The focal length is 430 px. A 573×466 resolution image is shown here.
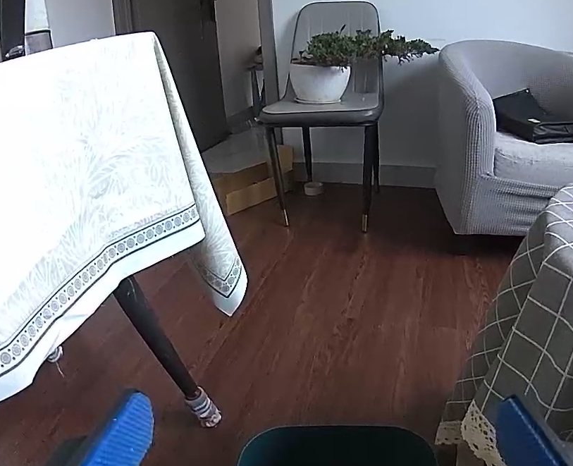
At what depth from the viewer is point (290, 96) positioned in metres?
1.606

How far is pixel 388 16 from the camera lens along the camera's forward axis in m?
1.584

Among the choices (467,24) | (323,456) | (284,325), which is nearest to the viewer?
(323,456)

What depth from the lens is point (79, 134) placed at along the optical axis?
414mm

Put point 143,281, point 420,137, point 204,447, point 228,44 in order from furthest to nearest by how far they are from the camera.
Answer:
1. point 228,44
2. point 420,137
3. point 143,281
4. point 204,447

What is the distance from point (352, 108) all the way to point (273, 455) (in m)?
1.186

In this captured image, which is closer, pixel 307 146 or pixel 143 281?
pixel 143 281

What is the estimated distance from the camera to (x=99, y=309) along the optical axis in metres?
1.232

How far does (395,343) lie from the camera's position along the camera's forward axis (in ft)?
3.211

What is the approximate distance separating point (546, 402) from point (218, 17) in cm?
296.1

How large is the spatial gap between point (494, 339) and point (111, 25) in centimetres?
225.0

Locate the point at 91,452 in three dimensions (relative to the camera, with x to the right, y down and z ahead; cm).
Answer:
(-4.4, 4.6, 7.9)

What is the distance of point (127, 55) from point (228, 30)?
8.327 ft

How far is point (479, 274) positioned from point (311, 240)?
22.80 inches

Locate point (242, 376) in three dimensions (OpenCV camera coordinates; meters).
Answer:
(-0.102, 0.322, 0.939)

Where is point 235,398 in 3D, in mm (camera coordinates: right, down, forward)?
(-113, 351, 876)

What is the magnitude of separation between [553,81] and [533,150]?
51.0 centimetres

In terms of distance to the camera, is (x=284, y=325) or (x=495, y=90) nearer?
(x=284, y=325)

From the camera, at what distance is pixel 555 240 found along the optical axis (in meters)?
0.331

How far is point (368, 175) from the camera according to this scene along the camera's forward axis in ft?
4.758

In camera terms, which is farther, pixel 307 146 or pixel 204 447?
pixel 307 146

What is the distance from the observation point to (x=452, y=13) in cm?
149.1

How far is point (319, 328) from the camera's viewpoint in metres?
1.063
